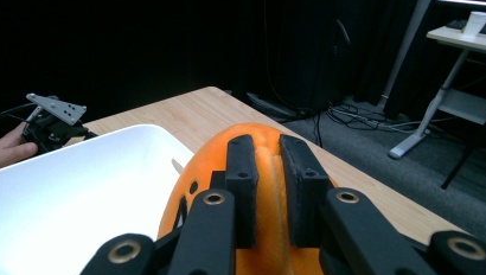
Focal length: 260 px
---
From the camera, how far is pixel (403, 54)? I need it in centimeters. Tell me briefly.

Close to 186.2 cm.

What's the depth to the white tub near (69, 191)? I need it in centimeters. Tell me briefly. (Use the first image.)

I'd say 33.2 cm.

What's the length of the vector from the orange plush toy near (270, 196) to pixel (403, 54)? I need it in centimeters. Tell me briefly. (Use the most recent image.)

Roughly 220.9 cm.

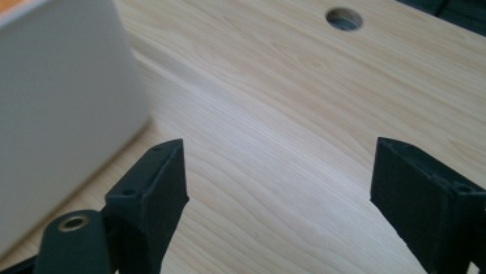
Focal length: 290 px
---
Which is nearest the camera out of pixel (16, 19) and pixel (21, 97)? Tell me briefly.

I'd say pixel (16, 19).

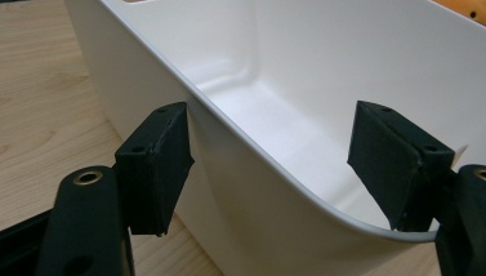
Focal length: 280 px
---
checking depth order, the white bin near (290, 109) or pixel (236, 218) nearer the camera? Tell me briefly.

Pixel (236, 218) sits closer.

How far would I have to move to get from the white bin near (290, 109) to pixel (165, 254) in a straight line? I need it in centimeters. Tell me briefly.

18.4 cm or so.

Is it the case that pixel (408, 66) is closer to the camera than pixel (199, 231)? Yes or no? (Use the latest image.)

no

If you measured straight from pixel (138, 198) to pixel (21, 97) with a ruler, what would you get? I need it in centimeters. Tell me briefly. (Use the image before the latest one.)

About 13.7 cm.

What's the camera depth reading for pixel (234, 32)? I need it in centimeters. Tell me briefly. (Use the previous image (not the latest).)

Maybe 34.7 cm.

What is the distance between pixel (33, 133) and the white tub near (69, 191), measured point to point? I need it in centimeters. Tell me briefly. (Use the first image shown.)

The distance is about 15.6 cm.

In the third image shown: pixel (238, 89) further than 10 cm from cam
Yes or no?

yes

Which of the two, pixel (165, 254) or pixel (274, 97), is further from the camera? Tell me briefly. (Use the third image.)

Pixel (274, 97) sits farther back.

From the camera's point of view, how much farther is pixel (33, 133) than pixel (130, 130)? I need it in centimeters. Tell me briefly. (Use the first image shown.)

6.1 cm more distance.

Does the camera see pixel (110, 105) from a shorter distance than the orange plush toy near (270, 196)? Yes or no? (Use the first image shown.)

no

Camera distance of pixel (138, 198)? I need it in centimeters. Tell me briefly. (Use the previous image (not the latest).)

Depth: 6.5 cm.

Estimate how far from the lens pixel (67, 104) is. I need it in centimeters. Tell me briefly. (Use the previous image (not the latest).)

18.3 cm.

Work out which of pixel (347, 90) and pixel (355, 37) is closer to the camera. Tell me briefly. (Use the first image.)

That would be pixel (355, 37).

